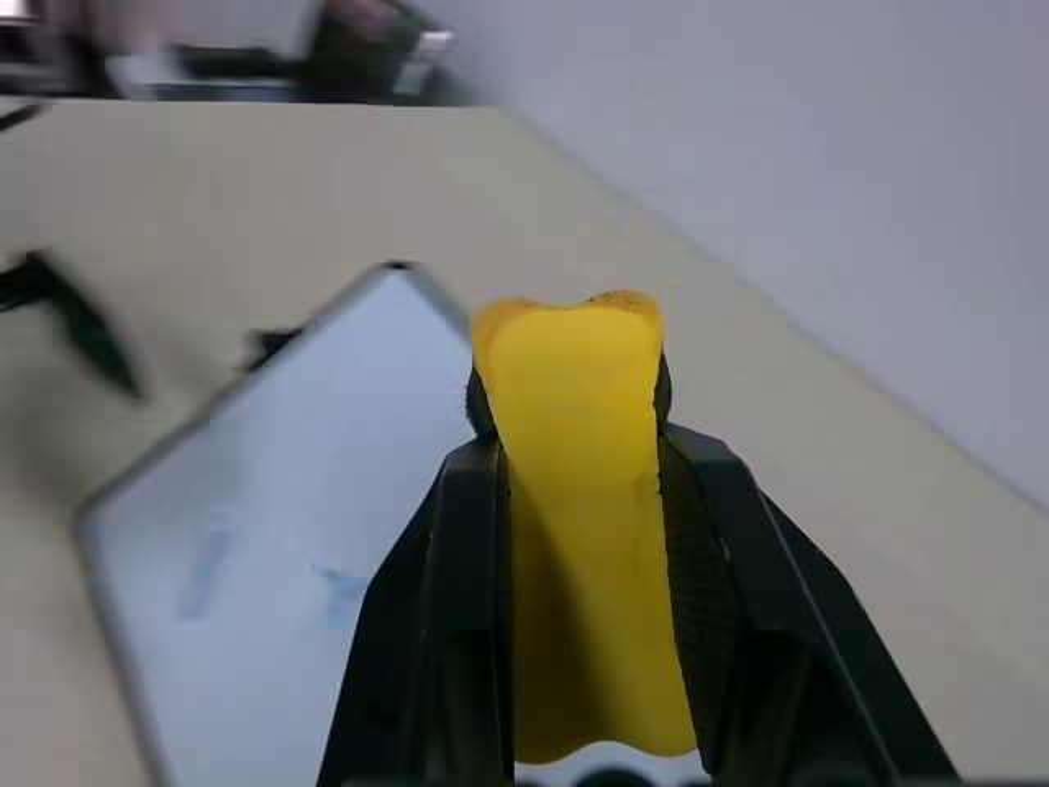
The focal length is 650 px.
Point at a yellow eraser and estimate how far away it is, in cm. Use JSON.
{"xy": [582, 525], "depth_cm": 8.6}
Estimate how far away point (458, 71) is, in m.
0.813
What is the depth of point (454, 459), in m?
0.085
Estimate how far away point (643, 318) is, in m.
0.094
